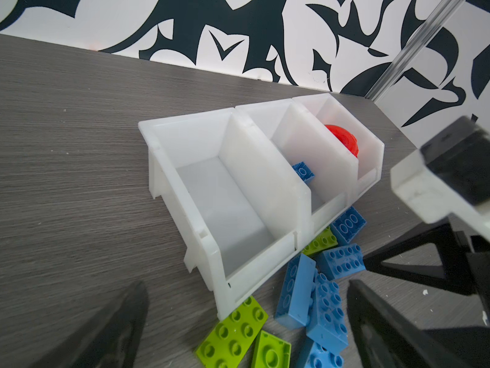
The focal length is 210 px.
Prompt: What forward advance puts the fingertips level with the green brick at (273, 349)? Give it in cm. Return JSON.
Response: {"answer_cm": 4.0}

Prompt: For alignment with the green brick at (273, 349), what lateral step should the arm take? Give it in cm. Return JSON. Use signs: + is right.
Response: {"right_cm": 2.7}

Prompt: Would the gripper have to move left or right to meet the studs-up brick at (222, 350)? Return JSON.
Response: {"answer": "left"}

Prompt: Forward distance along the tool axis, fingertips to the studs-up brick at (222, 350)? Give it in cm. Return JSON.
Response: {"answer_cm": 2.9}

